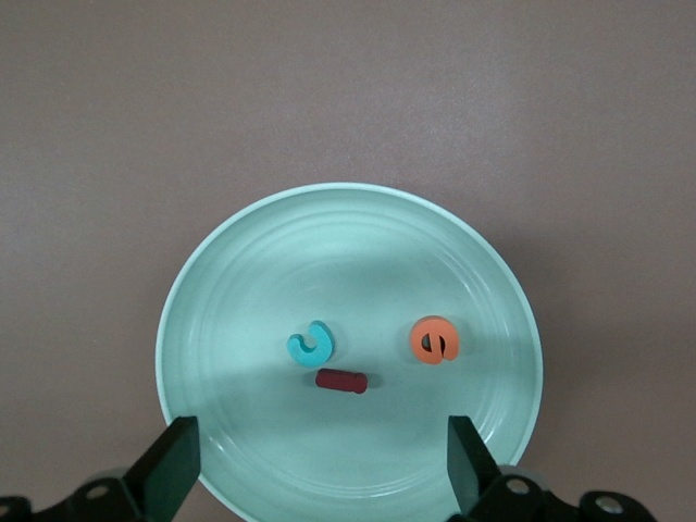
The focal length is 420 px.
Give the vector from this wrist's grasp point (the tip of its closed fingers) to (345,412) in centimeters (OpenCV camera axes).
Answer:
(0.7, 2.2, 7.6)

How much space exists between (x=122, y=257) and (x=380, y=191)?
15.5 cm

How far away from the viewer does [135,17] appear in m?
0.22

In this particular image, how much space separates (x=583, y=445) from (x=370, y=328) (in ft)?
0.46

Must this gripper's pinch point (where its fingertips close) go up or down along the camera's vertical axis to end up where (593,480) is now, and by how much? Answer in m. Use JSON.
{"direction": "down", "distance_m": 0.061}

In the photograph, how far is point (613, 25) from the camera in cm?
20.7

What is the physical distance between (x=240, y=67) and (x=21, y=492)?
0.29m

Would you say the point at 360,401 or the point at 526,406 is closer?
the point at 526,406

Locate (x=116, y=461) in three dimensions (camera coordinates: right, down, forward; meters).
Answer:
(-0.146, 0.122, 0.259)

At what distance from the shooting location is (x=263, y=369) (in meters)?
0.24

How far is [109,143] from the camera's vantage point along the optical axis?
0.23 meters

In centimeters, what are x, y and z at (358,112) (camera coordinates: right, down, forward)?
(0.4, -8.1, 22.1)

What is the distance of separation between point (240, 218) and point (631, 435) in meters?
0.24

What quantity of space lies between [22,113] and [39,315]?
116 millimetres

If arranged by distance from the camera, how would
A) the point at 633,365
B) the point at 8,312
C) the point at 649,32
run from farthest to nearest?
the point at 8,312
the point at 633,365
the point at 649,32

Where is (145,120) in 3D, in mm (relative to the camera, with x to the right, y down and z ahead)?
(-113, -80, 230)

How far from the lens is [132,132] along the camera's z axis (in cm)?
23.1

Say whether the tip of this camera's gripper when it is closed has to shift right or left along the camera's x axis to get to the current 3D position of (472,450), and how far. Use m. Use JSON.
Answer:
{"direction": "right", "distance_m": 0.046}

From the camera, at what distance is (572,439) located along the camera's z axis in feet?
0.78

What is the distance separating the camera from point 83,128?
0.763 feet

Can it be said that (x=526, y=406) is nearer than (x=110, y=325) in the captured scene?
Yes

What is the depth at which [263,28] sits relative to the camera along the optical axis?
21.9cm

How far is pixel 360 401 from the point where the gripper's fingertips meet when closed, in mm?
77

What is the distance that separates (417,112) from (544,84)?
2.58 inches

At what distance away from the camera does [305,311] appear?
234 mm

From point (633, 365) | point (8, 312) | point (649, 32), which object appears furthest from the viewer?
point (8, 312)
